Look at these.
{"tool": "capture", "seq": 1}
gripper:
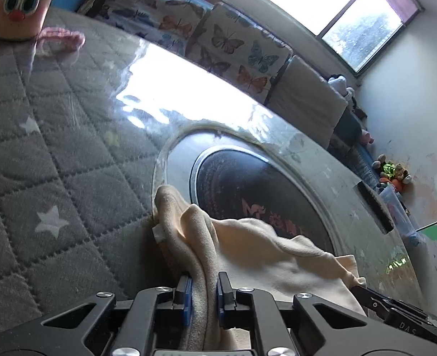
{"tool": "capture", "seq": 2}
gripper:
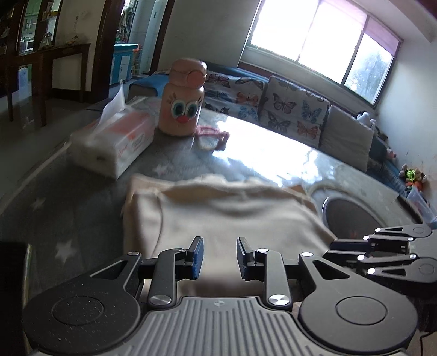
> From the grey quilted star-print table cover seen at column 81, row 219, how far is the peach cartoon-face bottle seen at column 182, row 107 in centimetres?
The grey quilted star-print table cover seen at column 81, row 219 and the peach cartoon-face bottle seen at column 182, row 107 are 25.8 cm apart.
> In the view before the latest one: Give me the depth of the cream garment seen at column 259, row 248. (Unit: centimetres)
The cream garment seen at column 259, row 248 is at a depth of 22.4 cm.
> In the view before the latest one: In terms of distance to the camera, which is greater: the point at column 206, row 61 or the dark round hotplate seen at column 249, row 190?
Given the point at column 206, row 61 and the dark round hotplate seen at column 249, row 190, the farther one from the lens is the point at column 206, row 61.
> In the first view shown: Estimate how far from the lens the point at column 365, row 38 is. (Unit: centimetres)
Measured from the camera, the point at column 365, row 38 is 239.0 cm away.
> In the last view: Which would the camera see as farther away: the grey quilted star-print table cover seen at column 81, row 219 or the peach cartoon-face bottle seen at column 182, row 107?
Measured from the camera, the farther of the grey quilted star-print table cover seen at column 81, row 219 and the peach cartoon-face bottle seen at column 182, row 107 is the peach cartoon-face bottle.
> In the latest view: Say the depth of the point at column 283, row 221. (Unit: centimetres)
Along the camera's viewing axis, the point at column 283, row 221 is 25.2 cm out.
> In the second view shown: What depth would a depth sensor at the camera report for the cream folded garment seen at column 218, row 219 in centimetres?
The photo places the cream folded garment seen at column 218, row 219 at a depth of 23.4 cm.
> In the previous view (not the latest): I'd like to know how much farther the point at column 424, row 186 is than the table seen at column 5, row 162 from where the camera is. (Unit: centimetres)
Taking the table seen at column 5, row 162 as the reference, the point at column 424, row 186 is farther away by 144.1 cm.
